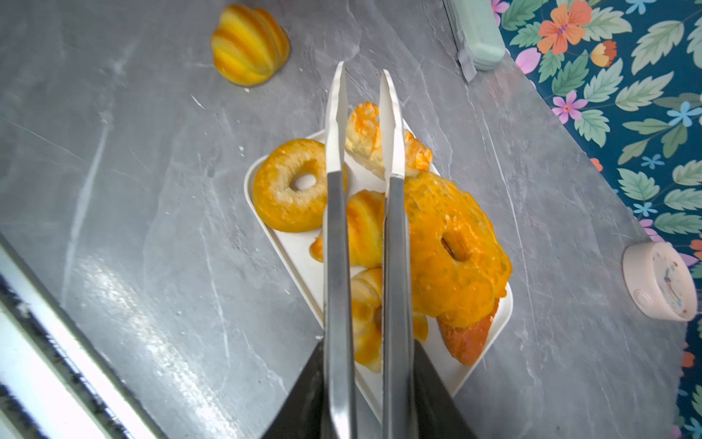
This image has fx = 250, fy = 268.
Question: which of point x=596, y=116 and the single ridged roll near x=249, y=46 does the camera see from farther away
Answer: point x=596, y=116

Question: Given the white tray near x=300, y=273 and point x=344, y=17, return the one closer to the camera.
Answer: the white tray near x=300, y=273

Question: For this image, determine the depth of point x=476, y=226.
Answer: 9.5 in

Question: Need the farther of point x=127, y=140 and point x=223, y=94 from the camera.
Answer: point x=223, y=94

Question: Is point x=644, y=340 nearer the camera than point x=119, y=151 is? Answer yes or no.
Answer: no

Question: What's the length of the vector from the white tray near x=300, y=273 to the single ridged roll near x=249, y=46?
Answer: 9.0 in

